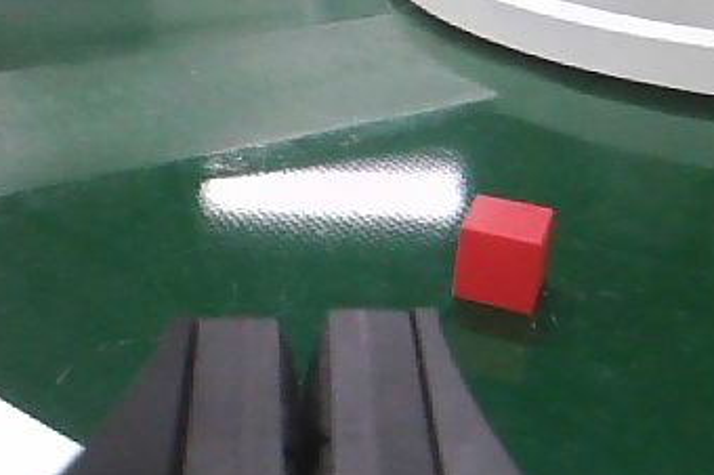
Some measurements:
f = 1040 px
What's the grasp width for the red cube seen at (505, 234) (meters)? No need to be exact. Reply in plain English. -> The real width of the red cube seen at (505, 234) is roughly 0.04 meters.
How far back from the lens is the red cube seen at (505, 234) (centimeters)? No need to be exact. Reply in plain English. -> In camera coordinates, the red cube seen at (505, 234) has a depth of 44 centimeters.
